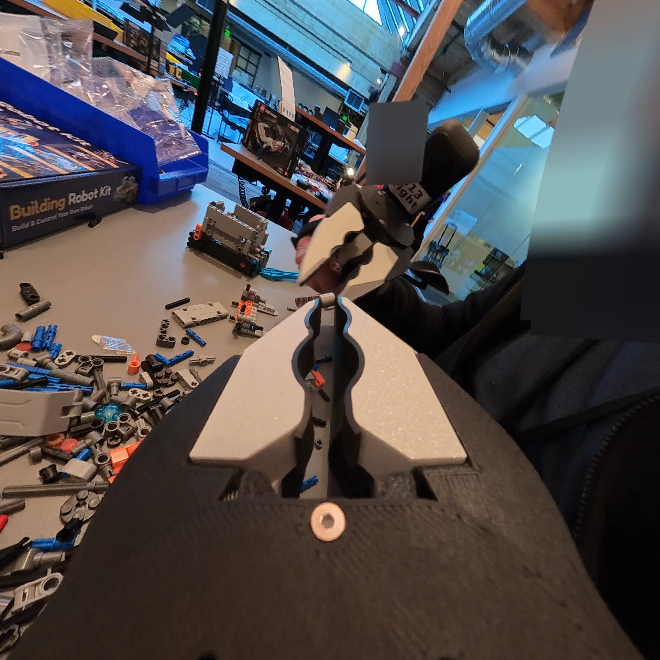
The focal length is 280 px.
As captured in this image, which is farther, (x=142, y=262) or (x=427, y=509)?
(x=142, y=262)

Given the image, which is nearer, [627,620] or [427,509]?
[427,509]

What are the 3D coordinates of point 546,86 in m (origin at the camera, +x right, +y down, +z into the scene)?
(2.308, -2.597, 2.948)

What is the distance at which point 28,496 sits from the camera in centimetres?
14.4

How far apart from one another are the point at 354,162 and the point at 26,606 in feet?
17.216

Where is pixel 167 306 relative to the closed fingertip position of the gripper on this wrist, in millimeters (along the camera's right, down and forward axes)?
(-171, -9, 141)

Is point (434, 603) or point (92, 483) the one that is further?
point (92, 483)

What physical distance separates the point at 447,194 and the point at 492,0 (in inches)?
68.16

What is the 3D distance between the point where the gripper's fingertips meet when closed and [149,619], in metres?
0.128

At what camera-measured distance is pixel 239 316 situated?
1.005 feet

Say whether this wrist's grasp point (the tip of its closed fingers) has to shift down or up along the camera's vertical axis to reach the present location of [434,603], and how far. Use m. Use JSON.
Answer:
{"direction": "down", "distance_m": 0.055}

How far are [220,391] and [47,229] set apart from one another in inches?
13.96

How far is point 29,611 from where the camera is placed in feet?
0.382

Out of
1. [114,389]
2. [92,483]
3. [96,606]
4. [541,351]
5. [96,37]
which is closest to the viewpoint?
[96,606]

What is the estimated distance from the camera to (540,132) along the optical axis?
129.35 inches

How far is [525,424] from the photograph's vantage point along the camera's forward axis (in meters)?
0.256

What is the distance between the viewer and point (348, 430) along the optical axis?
0.073m

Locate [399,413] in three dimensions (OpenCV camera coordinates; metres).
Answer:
(0.019, 0.022, 0.074)

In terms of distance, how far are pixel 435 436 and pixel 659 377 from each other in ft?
0.789

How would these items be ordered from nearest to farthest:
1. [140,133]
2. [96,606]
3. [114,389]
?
[96,606] → [114,389] → [140,133]

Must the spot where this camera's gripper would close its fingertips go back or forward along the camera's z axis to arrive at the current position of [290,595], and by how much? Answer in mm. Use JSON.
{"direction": "back", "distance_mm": 111}

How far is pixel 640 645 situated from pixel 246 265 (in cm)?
48.4

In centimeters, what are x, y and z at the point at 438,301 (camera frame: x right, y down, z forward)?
(146.4, -38.6, 372.5)

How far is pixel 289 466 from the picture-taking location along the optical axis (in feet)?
0.243

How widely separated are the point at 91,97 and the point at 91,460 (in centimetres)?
50.8

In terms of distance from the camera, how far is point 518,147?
343.5cm

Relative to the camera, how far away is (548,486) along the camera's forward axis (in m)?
0.215
